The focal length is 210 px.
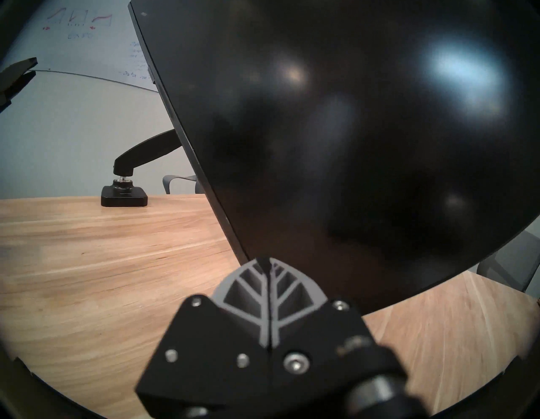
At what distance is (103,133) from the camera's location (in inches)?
51.73

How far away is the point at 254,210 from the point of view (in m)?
0.202

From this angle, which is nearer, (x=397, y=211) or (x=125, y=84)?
(x=397, y=211)

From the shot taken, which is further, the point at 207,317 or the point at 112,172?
the point at 112,172

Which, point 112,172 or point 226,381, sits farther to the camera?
point 112,172

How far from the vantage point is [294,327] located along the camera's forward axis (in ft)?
0.220

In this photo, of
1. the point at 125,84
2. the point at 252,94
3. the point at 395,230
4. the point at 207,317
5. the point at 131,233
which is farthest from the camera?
the point at 125,84

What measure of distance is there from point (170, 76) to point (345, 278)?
32.3 cm

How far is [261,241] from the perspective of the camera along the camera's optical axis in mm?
198

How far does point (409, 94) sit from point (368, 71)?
0.043 m

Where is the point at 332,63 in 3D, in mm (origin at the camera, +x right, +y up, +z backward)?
(63, 138, -183)

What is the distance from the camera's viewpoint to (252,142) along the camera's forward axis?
207 mm

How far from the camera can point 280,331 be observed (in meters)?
0.065

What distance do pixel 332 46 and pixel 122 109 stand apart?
1.749 m

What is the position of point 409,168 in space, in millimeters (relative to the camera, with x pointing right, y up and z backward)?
(123, 32, -165)

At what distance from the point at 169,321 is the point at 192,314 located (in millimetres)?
148

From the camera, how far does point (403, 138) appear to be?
0.166 metres

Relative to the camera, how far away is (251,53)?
0.211 meters

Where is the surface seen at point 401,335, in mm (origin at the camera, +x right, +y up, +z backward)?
(164, -158, -217)

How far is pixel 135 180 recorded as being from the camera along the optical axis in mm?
1549

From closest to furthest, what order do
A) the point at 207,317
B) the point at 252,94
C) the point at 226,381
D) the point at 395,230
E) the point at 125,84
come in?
the point at 226,381, the point at 207,317, the point at 395,230, the point at 252,94, the point at 125,84

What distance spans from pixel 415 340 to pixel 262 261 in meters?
0.247

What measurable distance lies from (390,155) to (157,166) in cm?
183.5
